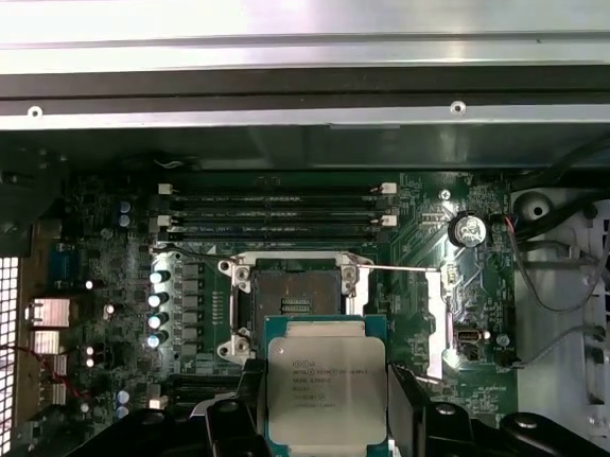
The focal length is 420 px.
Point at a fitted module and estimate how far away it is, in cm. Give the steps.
Pixel: (186, 276)
Edges: (66, 312), (513, 314)
Size in the image = √((513 − 66)² + (314 − 312)²) = 447 px
True size ≈ 28.2 cm
Distance = focal length × true size / size in the image = 420 × 28.2 / 447 = 26.5 cm
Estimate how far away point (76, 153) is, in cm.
23.0
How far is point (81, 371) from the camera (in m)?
0.27
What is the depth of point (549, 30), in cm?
30.2
